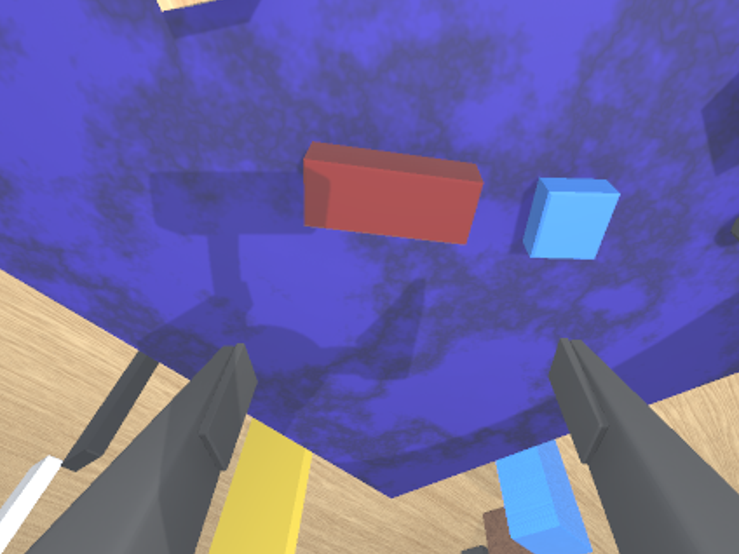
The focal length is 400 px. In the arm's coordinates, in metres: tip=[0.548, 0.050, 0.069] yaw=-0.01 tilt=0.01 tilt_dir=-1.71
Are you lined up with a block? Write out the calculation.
Block: pixel (389, 194)
Where the gripper would land: (400, 228)
Gap right in the picture ~ -0.005 m
Gap up in the picture ~ 0.017 m
Picture right, in the arm's axes = (cos(yaw), sin(yaw)) = (cos(-0.01), sin(-0.01)) = (1.000, -0.010)
Picture up, in the arm's axes = (-sin(yaw), cos(yaw)) = (0.010, 1.000)
Move = gap right * picture right + gap up * picture up = -0.005 * (1.000, -0.010) + 0.017 * (0.010, 1.000) = (-0.005, 0.017) m
Goal = tip + move = (0.548, 0.050) + (-0.005, 0.017) = (0.543, 0.067) m
Distance to move = sqrt((-0.005)**2 + 0.017**2) = 0.018 m
Lined up (within 0.02 m)? 0.018 < 0.02, so yes
